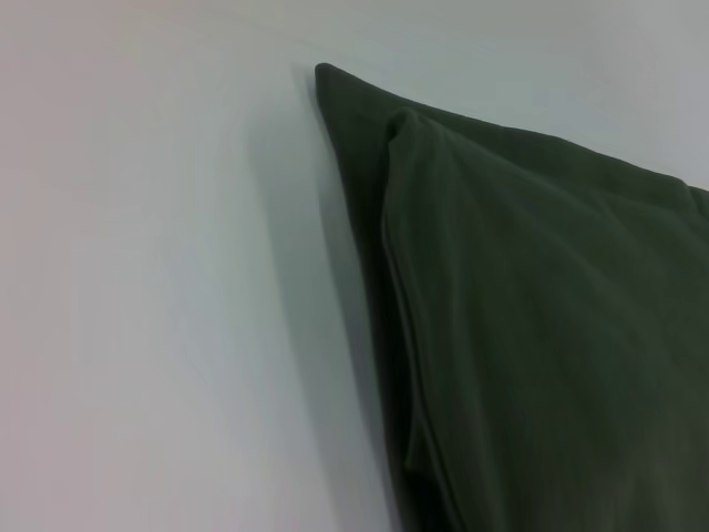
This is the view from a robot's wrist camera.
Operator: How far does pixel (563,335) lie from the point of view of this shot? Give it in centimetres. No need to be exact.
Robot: Around 27 centimetres.
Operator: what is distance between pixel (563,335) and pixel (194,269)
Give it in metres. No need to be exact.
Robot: About 0.15 metres.
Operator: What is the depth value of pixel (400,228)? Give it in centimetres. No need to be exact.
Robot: It's roughly 26 centimetres from the lens.
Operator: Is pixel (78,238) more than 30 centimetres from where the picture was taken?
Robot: No.
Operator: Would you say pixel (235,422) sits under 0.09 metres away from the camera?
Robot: No.
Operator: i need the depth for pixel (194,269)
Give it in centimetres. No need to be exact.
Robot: It's 21 centimetres away.
